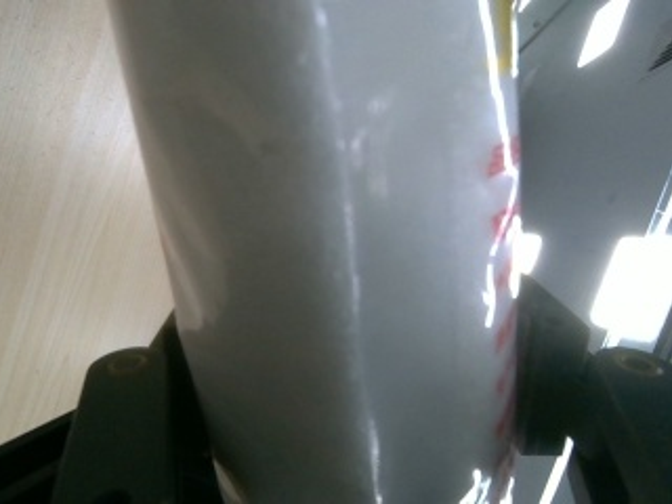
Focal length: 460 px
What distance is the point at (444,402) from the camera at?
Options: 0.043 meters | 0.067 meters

0.067 meters

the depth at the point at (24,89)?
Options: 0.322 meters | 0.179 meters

0.179 meters

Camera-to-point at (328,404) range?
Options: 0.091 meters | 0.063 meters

0.063 meters

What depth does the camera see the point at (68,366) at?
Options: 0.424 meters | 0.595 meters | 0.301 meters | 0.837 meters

0.301 meters

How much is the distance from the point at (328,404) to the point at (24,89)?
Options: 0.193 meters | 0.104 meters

0.193 meters

